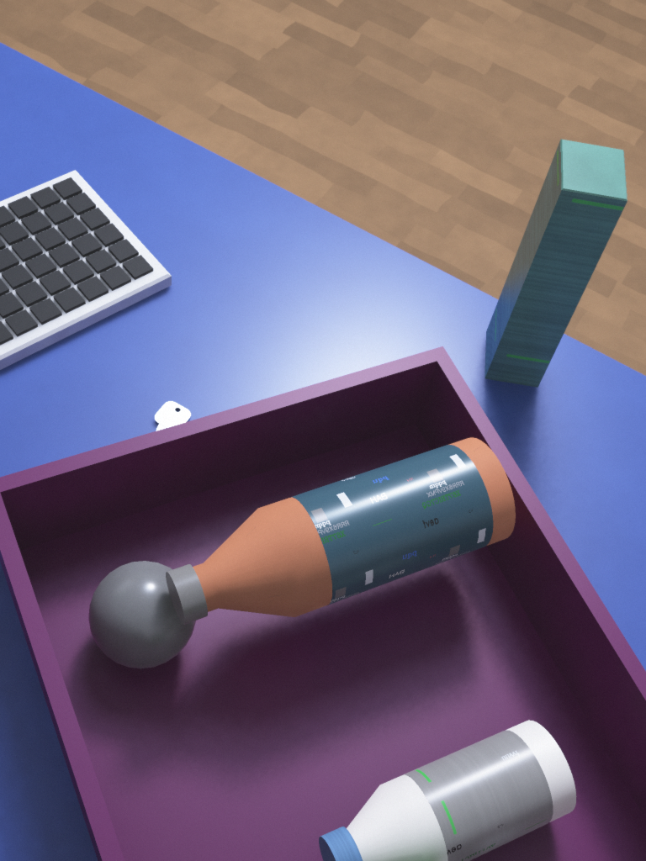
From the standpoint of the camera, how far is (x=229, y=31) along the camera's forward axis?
221.3cm

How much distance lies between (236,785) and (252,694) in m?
0.054

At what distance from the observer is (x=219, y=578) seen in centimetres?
58.3

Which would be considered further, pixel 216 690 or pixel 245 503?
pixel 245 503

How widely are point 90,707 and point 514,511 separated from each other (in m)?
0.266

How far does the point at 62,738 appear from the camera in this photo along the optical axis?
21.12 inches

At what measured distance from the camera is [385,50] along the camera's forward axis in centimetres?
223.9

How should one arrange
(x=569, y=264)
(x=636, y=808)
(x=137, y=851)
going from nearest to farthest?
(x=137, y=851)
(x=636, y=808)
(x=569, y=264)

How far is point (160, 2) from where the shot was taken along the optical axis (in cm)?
223.9

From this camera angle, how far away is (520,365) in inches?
30.50

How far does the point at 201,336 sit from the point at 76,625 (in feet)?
0.773

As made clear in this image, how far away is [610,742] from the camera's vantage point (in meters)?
0.634

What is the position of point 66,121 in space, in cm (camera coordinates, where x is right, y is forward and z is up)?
(-21.0, 89.0, 25.3)

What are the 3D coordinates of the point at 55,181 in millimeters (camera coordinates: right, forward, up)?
(-204, 832, 191)

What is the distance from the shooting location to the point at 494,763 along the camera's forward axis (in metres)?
0.577

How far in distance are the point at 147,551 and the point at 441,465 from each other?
7.65 inches
